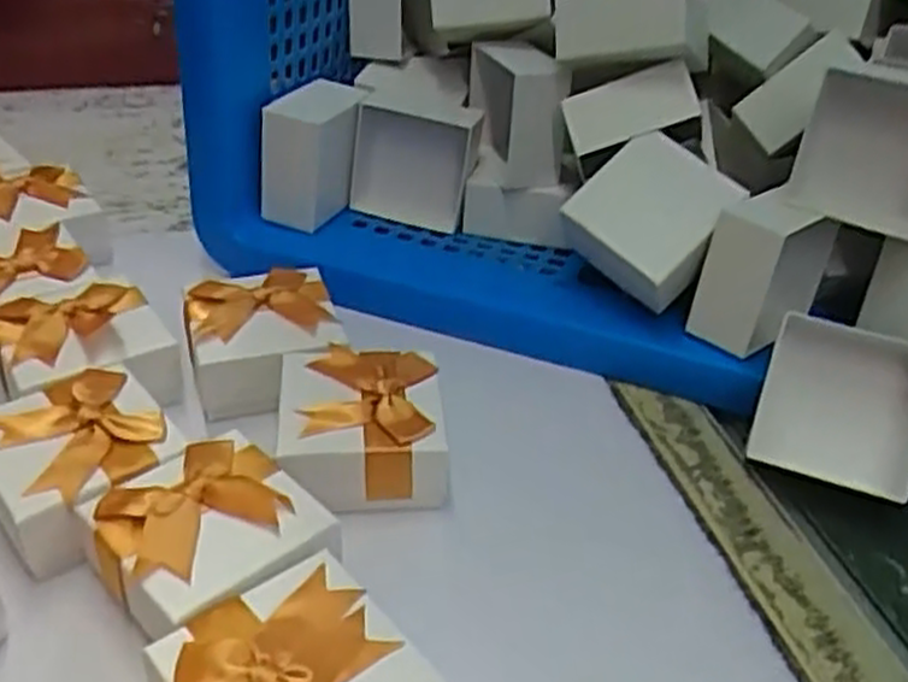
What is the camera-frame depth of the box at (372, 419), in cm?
40.4
